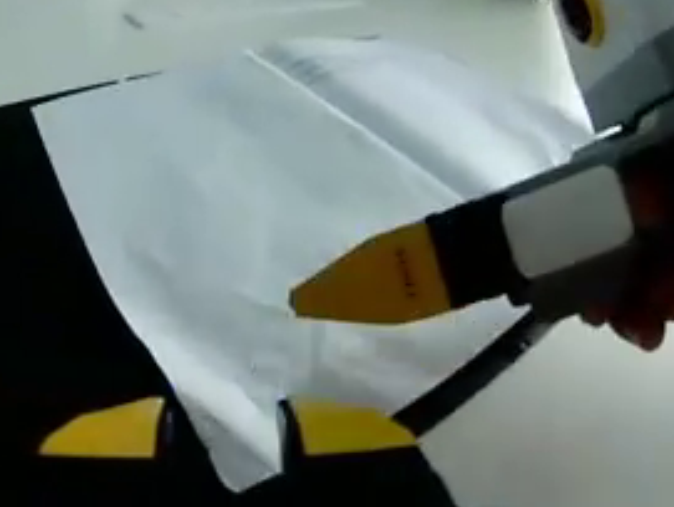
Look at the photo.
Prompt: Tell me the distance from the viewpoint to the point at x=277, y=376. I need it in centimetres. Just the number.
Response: 19.2

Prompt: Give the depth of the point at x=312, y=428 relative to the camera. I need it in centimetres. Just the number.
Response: 10.2

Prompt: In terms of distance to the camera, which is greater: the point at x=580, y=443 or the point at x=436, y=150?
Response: point at x=436, y=150

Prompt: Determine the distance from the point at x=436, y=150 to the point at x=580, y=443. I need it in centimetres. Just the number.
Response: 19.7

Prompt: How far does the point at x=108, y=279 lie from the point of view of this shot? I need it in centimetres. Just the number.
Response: 21.1

